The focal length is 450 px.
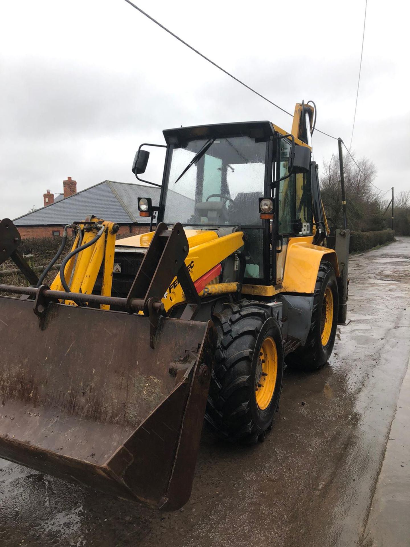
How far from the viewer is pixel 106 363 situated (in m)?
2.74

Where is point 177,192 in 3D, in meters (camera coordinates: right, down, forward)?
(-0.29, -0.86, 4.73)

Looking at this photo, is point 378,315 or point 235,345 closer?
point 235,345

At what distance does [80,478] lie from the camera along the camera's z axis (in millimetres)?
2268

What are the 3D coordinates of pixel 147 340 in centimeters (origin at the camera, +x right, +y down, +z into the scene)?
(-34, 40, 267)

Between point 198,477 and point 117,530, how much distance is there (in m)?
0.73

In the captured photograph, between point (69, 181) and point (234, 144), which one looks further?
point (69, 181)

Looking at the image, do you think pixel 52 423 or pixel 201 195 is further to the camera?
pixel 201 195

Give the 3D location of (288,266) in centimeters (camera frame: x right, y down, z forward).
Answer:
(92, -8, 488)

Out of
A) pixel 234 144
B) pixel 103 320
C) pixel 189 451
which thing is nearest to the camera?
pixel 189 451

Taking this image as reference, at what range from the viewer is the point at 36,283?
3766 millimetres

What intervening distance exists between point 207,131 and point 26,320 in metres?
2.62

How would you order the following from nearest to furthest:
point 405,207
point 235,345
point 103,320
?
point 103,320 → point 235,345 → point 405,207

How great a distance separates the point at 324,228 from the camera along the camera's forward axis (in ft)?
21.3

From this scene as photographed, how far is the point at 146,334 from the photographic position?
2670 millimetres

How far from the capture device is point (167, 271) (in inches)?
107

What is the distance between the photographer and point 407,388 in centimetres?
496

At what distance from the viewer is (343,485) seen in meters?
3.15

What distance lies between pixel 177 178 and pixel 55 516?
323 centimetres

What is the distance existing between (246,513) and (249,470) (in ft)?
1.60

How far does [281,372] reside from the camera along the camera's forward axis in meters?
3.93

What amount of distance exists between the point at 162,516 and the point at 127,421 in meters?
0.72

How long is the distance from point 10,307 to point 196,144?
2552 mm
